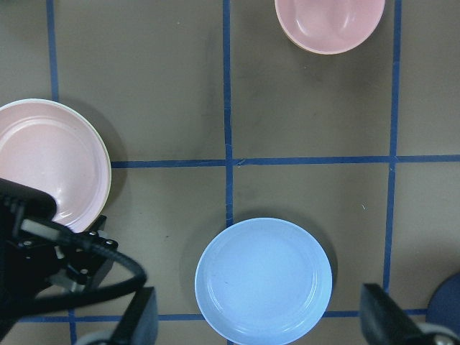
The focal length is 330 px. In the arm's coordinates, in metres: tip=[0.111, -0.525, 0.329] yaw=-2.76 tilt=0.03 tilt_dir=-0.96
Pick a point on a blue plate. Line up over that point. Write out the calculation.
Blue plate: pixel (264, 274)
Spot straight below the gripper: (241, 196)
Error right in the image: about 0.032 m
Error up in the image: about -0.122 m
Image right, in the arm's axes = (cos(yaw), sin(yaw)) = (cos(-2.76), sin(-2.76)) = (-0.928, -0.372)
Image up, in the arm's axes = (-sin(yaw), cos(yaw)) = (0.372, -0.928)
Move = error right * image right + error up * image up = 0.032 * (-0.928, -0.372) + (-0.122) * (0.372, -0.928) = (-0.075, 0.101) m
Target = tip + move = (0.111, -0.525) + (-0.075, 0.101) = (0.036, -0.424) m
Length of the move = sqrt((-0.075)^2 + 0.101^2) = 0.126 m
Lined up to begin with (within 0.02 m)? 0.126 >= 0.02, so no
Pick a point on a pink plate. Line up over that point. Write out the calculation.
Pink plate: pixel (325, 26)
Spot straight below the gripper: (241, 196)
Error right in the image: about 0.119 m
Error up in the image: about 0.238 m
Image right, in the arm's axes = (cos(yaw), sin(yaw)) = (cos(-2.76), sin(-2.76)) = (-0.928, -0.372)
Image up, in the arm's axes = (-sin(yaw), cos(yaw)) = (0.372, -0.928)
Move = error right * image right + error up * image up = 0.119 * (-0.928, -0.372) + 0.238 * (0.372, -0.928) = (-0.022, -0.265) m
Target = tip + move = (0.111, -0.525) + (-0.022, -0.265) = (0.089, -0.790) m
Length of the move = sqrt((-0.022)^2 + (-0.265)^2) = 0.266 m
Lined up to begin with (within 0.02 m)? 0.266 >= 0.02, so no
